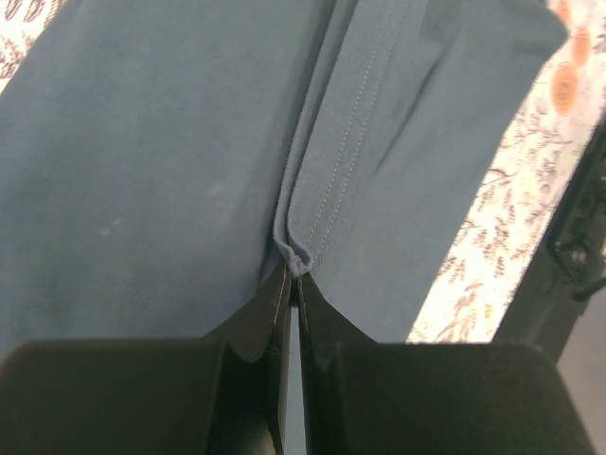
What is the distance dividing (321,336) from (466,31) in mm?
225

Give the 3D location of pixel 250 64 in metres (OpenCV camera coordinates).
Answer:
(-0.019, -0.070, 0.157)

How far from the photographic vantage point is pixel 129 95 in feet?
0.442

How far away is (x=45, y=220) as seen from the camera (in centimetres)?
12.8

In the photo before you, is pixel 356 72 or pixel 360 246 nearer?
pixel 356 72

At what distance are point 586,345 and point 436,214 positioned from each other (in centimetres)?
31.0

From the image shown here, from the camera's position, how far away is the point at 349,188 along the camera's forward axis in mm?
181

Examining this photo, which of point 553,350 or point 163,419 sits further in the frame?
point 553,350

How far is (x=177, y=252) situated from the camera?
15.1cm

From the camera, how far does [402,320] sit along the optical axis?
9.08 inches

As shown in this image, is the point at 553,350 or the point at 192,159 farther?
the point at 553,350

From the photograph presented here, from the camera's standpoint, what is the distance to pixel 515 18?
23.5 centimetres

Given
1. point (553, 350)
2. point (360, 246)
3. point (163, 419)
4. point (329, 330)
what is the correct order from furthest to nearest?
point (553, 350)
point (360, 246)
point (329, 330)
point (163, 419)

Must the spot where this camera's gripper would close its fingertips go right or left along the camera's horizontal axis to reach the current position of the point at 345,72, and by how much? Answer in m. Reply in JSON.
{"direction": "right", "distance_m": 0.025}

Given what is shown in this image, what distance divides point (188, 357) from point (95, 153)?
123 millimetres

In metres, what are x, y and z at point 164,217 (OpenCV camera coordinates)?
(-0.052, -0.005, 0.146)

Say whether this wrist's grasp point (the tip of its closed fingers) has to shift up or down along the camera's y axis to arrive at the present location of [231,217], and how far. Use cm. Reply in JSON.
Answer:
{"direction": "up", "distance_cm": 2.4}

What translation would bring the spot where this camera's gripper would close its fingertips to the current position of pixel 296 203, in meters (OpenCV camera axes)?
(0.002, -0.030, 0.015)

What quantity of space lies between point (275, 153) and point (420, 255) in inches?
4.54

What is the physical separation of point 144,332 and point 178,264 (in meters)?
0.031

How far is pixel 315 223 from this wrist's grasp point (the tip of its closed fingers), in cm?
3.1

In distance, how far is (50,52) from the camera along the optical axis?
125mm

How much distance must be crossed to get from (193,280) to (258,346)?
9.1 cm

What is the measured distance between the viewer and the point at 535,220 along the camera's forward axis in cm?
30.7

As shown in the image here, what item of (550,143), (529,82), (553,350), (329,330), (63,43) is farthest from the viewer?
(553,350)

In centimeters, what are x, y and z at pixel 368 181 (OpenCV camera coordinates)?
(3.9, -2.6, 19.6)

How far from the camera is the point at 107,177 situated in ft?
0.442
